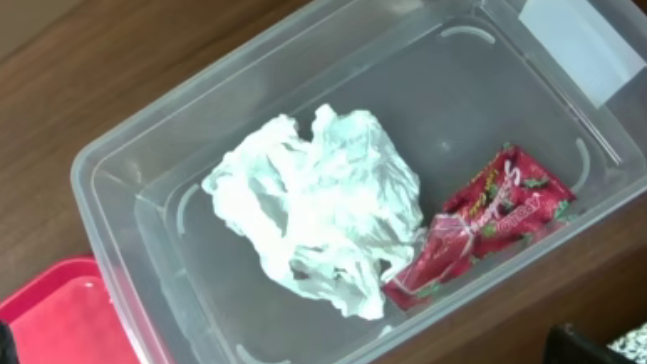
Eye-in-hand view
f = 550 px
Give your best guess for how wide the napkin is. Answer in mm.
About 121 mm

Give me the depth of the napkin. Answer in mm.
About 357 mm

